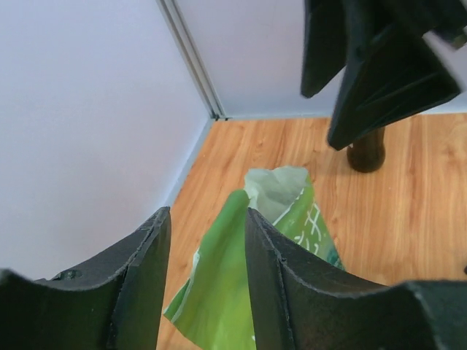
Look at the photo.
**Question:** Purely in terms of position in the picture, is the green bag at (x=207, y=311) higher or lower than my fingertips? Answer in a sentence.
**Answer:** The green bag at (x=207, y=311) is lower in the picture.

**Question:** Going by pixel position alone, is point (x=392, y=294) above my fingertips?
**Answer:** No.

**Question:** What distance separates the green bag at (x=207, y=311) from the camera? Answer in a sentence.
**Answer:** The green bag sits about 24.4 centimeters away.

